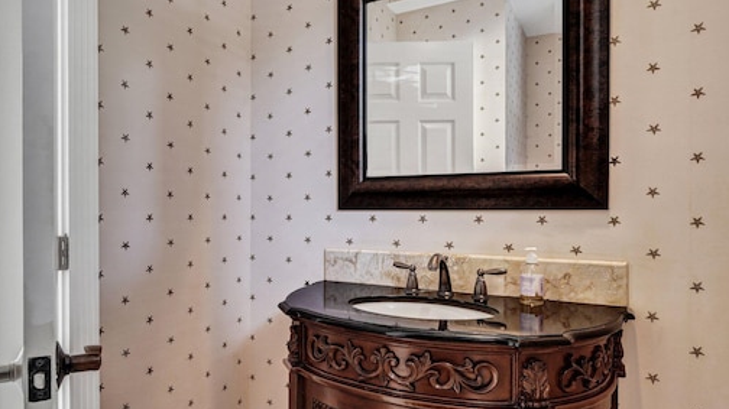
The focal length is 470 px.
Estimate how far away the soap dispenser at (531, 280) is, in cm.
130.2
